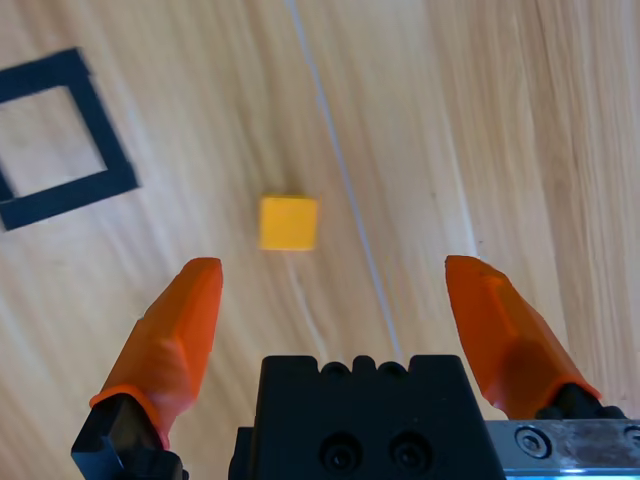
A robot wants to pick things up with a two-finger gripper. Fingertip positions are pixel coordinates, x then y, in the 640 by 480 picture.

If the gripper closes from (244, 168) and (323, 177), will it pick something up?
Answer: No

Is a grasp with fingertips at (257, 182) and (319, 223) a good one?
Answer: Yes

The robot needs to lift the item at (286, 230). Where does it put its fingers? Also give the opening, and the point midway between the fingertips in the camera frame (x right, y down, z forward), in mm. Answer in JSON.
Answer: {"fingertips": [[244, 217], [321, 218]], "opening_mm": 61, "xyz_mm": [-29, -24, 310]}

